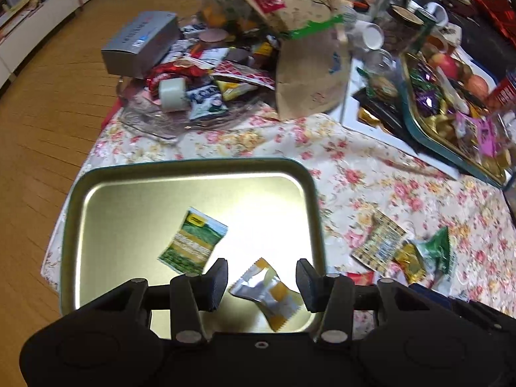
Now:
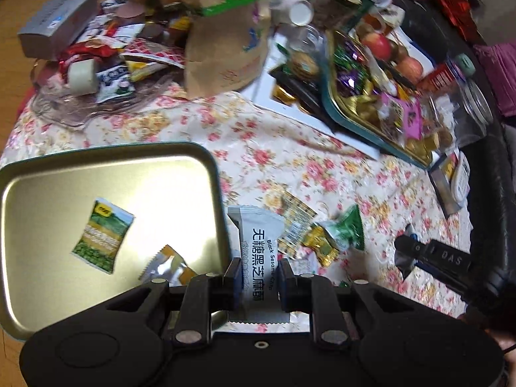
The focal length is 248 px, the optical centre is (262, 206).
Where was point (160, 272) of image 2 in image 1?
[251, 284]
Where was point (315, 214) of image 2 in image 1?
[404, 233]
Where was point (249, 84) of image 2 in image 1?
[335, 106]
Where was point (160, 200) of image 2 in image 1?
[255, 214]
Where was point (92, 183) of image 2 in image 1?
[185, 194]
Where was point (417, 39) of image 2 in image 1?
[477, 56]
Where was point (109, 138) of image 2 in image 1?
[203, 152]
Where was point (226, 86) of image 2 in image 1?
[314, 108]
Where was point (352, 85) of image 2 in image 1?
[430, 105]
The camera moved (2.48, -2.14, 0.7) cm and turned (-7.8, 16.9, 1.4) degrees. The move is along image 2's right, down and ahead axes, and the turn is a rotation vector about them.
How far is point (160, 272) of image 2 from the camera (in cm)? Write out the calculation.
Match in image 1: (251, 284)
Lens distortion: too large to triangulate
Estimated depth ≈ 24.1 cm
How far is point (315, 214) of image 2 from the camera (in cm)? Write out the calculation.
Match in image 1: (404, 233)
Lens distortion: too large to triangulate
Estimated depth ≈ 32.7 cm
